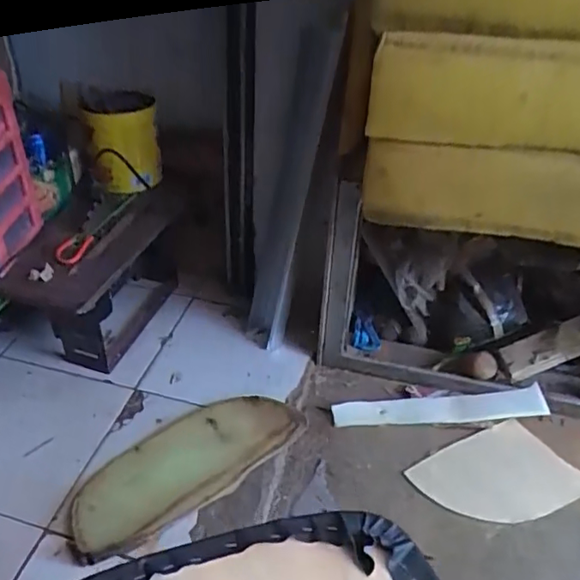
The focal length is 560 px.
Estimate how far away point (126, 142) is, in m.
0.961
